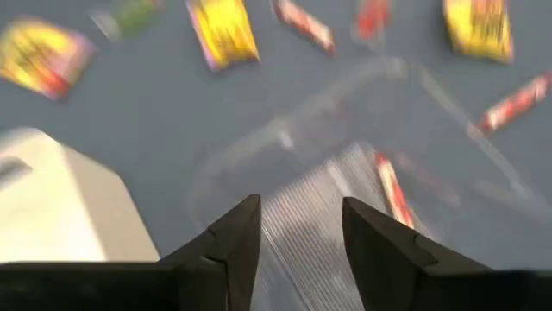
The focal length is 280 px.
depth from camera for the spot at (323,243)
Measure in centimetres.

23.6 centimetres.

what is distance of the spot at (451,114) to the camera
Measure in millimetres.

258 millimetres.

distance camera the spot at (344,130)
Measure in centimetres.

26.1 centimetres.

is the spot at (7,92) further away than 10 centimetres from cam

Yep.

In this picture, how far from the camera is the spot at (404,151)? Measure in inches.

9.9 inches.

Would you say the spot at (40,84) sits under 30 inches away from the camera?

Yep.

